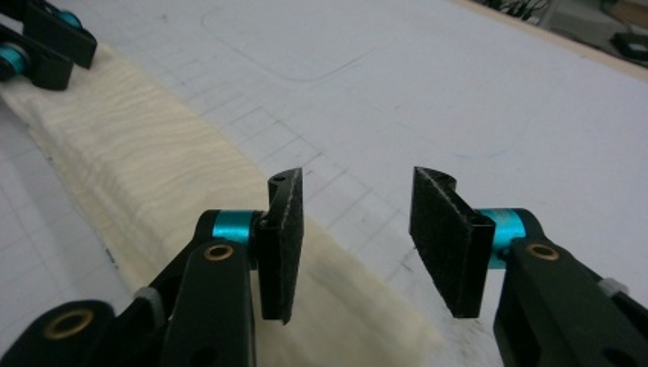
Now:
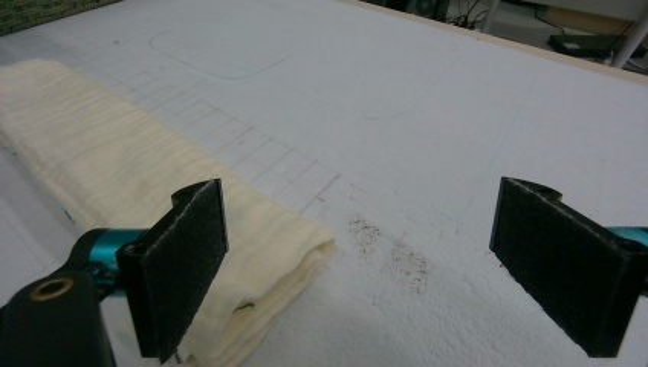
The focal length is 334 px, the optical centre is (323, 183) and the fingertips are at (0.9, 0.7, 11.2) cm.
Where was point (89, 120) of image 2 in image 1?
[143, 117]
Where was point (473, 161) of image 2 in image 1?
[590, 233]
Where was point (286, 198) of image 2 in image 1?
[368, 258]
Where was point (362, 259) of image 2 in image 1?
[463, 363]
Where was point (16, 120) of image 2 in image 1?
[61, 115]
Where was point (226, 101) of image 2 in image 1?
[290, 111]
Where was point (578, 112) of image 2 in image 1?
out of view
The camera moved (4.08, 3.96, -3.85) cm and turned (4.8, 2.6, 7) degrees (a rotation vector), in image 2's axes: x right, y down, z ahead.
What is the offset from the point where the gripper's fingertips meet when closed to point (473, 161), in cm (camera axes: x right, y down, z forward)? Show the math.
Same point in image 1: (590, 233)
Lens distortion: small
Corrected for the turn = (590, 233) rotated by (-4.8, -2.6, -7) degrees = (575, 228)
Shift in x = 575 − 473 = 102 px
Pixels from centre = 575 − 323 = 252 px
Depth = (focal length × move right − pixels from centre × move ahead) / shift = (334 × 4.08 − 252 × (-3.85)) / 102 = (1362.72 − (-970.2)) / 102 = 2332.92 / 102 = 22.9 cm
Right of the camera = (x − centre x) × depth / focal length = (473 − 323) × 22.9 / 334 = 10.3 cm
Down from the camera = (y − centre y) × depth / focal length = (161 − 183) × 22.9 / 334 = -1.5 cm
From the fingertips = (right, down, depth) − fingertips = (10.3, -1.5, 22.9) − (0.9, 0.7, 11.2) = (9.4, -2.2, 11.7) cm
Between the fingers? no
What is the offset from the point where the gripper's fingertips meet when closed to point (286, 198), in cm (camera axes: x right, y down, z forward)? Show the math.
Same point in image 1: (368, 258)
Lens distortion: small
Corrected for the turn = (368, 258) rotated by (-4.8, -2.6, -7) degrees = (364, 282)
Shift in y = 282 − 198 = 84 px
Pixels from centre = 282 − 183 = 99 px
Depth = (focal length × move down − pixels from centre × move ahead) / shift = (334 × 3.96 − 99 × (-3.85)) / 84 = (1322.64 − (-381.15)) / 84 = 1703.79 / 84 = 20.3 cm
Right of the camera = (x − centre x) × depth / focal length = (286 − 323) × 20.3 / 334 = -2.2 cm
Down from the camera = (y − centre y) × depth / focal length = (198 − 183) × 20.3 / 334 = 0.9 cm
From the fingertips = (right, down, depth) − fingertips = (-2.2, 0.9, 20.3) − (0.9, 0.7, 11.2) = (-3.1, 0.2, 9.1) cm
Between the fingers? no
